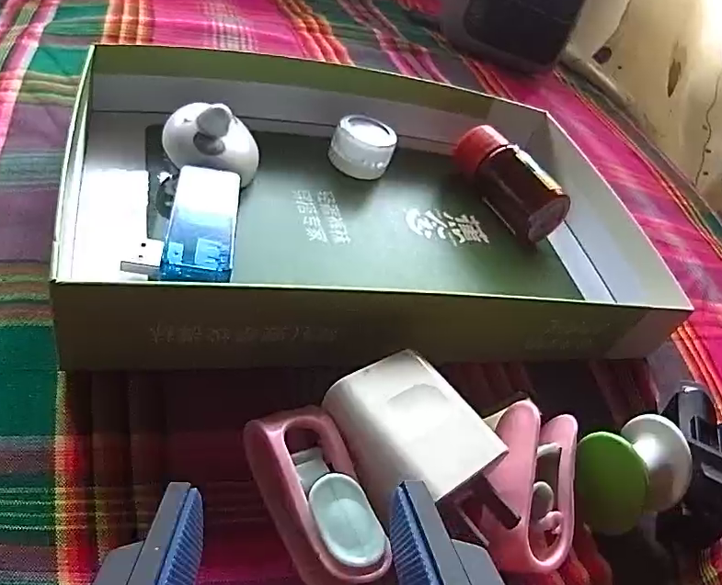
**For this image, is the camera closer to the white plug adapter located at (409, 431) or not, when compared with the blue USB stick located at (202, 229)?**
Yes.

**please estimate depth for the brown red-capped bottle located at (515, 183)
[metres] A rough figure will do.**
0.25

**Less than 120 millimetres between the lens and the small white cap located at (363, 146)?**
No.

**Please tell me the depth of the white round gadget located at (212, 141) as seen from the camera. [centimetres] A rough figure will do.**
20

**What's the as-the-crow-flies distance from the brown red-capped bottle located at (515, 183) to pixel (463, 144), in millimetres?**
34

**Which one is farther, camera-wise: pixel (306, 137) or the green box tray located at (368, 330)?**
pixel (306, 137)

